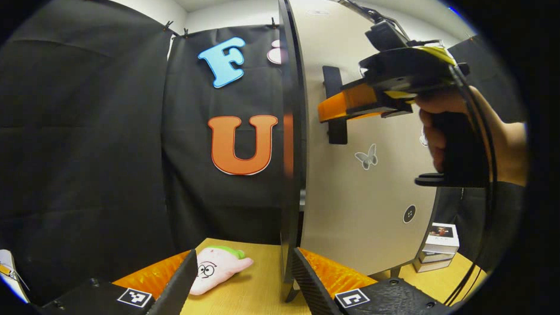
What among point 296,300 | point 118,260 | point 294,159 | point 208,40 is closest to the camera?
point 294,159

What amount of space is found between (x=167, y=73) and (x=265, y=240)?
3.449ft

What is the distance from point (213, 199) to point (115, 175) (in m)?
0.435

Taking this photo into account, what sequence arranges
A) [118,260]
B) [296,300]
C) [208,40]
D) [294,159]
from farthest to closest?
[208,40] → [118,260] → [296,300] → [294,159]

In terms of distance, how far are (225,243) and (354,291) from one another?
78.1 centimetres

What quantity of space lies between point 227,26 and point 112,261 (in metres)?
1.497

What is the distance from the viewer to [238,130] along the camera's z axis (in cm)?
78.2

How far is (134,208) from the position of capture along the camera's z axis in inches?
23.33

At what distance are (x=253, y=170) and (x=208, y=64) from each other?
648mm

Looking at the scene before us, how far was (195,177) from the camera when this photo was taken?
765 millimetres

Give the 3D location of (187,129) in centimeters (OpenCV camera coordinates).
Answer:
(-40.8, -14.9, 77.6)

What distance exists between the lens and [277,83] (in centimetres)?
82.0

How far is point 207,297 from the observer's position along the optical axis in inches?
13.99

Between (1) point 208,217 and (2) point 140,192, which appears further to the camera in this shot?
(1) point 208,217

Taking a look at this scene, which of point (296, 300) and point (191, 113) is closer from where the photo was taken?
point (296, 300)

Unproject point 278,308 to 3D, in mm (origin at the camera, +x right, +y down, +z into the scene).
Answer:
(18, 436, 344)

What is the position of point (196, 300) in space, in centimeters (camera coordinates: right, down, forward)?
(-20.3, 43.3, 33.5)

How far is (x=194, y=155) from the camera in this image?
770 mm

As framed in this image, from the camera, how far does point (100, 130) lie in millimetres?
468

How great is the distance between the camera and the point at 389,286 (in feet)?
0.216

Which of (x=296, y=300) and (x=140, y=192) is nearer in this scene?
(x=296, y=300)

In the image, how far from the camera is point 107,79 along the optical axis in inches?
18.14

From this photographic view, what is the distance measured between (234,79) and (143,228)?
34.71 inches
